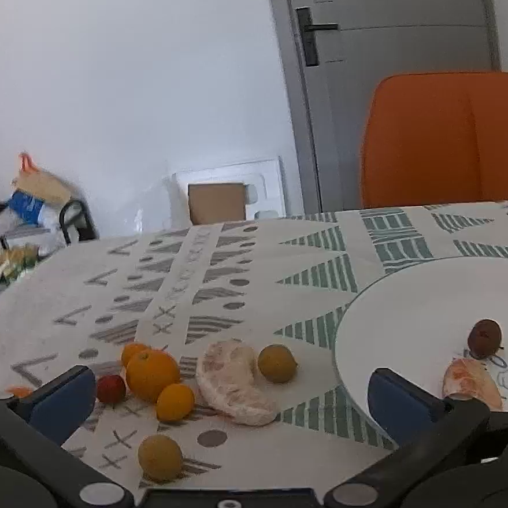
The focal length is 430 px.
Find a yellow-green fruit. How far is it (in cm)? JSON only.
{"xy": [277, 363], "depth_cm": 28.8}
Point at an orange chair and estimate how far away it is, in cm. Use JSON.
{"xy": [477, 139], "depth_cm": 69.3}
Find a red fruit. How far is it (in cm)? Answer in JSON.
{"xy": [110, 389], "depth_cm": 29.9}
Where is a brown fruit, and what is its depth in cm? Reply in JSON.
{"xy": [485, 337], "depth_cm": 25.0}
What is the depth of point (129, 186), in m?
1.913
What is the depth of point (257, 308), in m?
0.374
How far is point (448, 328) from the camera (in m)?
0.288
